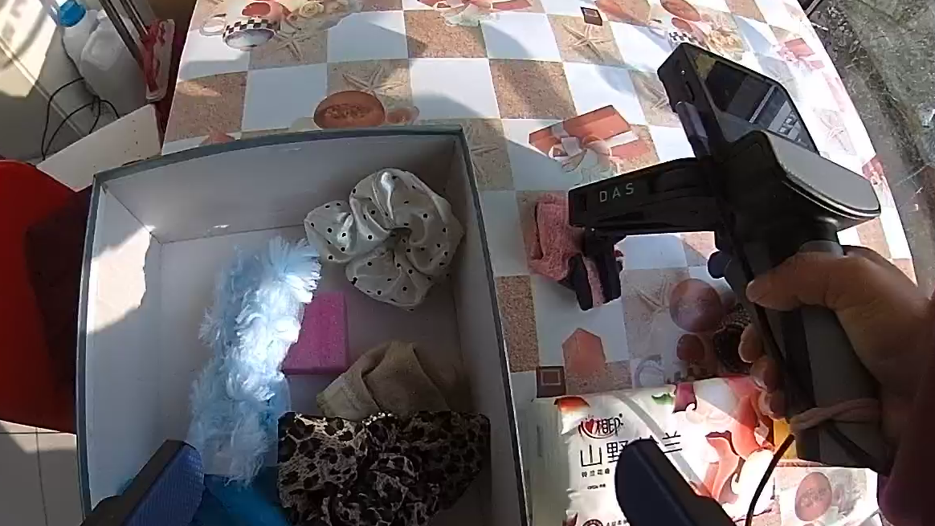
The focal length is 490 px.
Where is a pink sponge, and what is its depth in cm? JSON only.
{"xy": [320, 336], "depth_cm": 28.6}
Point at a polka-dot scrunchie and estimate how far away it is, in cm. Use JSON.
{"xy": [393, 238], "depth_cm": 29.4}
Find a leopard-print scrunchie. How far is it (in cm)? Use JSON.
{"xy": [381, 479], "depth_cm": 21.8}
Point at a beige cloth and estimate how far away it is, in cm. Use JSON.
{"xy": [389, 387], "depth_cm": 26.1}
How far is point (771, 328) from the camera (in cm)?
17.2
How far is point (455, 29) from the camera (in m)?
0.377
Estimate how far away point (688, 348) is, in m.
0.319
